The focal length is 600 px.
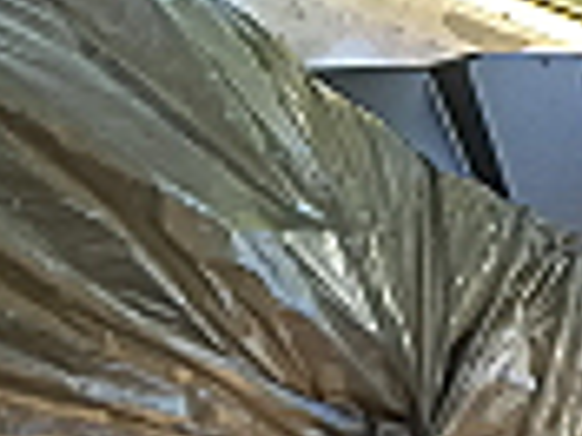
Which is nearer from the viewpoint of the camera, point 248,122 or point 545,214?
point 248,122

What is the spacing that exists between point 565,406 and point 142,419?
9.3 centimetres

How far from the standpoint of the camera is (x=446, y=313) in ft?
0.46

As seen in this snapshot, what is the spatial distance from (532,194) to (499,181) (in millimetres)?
33

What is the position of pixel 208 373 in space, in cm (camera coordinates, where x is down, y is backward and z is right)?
(3.1, -12.1, -1.7)

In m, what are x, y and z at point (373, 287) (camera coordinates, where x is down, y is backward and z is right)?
(0.015, -0.134, 0.018)

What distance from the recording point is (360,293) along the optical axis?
13.1cm

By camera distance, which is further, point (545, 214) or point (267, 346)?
point (545, 214)

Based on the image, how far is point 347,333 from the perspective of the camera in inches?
4.97

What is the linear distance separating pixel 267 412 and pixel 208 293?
27 millimetres

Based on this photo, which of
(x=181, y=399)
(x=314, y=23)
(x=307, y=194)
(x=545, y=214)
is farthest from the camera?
(x=314, y=23)

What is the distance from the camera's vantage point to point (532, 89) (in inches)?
23.50

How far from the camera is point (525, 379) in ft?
0.45

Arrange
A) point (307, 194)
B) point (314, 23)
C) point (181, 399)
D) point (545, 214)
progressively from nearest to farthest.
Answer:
point (181, 399)
point (307, 194)
point (545, 214)
point (314, 23)

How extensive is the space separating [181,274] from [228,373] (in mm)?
23

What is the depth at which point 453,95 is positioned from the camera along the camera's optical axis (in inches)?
23.67

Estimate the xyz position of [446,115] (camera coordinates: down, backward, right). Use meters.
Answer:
(-0.103, -0.605, 0.155)

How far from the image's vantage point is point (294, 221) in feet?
0.44

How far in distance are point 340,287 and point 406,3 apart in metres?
0.87

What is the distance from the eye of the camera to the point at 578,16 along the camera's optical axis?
1.02 m

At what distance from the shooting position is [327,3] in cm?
87.0

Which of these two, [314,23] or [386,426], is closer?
[386,426]

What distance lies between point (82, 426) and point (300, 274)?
0.175ft
